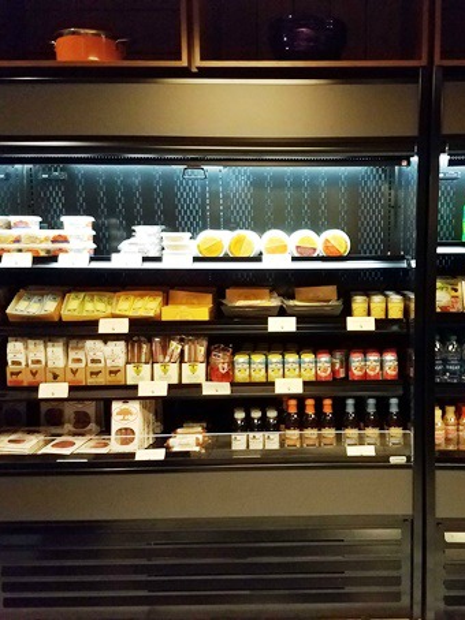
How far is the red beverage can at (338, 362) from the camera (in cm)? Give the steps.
Edge pixels: (339, 349), (339, 379)
Real span ~ 12.4 cm
Apparent span = 379 - 349 = 30 px
Focal length ~ 620 px
Depth = focal length * real span / apparent span = 620 * 12.4 / 30 = 256.3 cm
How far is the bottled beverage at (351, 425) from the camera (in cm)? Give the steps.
Edge pixels: (351, 398), (351, 445)
Real span ~ 21.3 cm
Apparent span = 445 - 398 = 47 px
Depth = focal length * real span / apparent span = 620 * 21.3 / 47 = 281.0 cm
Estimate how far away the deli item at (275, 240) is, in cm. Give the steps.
Edge pixels: (261, 242), (289, 242)
Real span ~ 11.8 cm
Apparent span = 289 - 261 = 28 px
Depth = focal length * real span / apparent span = 620 * 11.8 / 28 = 261.3 cm
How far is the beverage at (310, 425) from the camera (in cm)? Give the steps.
Edge pixels: (310, 398), (310, 446)
Real span ~ 21.8 cm
Apparent span = 446 - 398 = 48 px
Depth = focal length * real span / apparent span = 620 * 21.8 / 48 = 281.6 cm
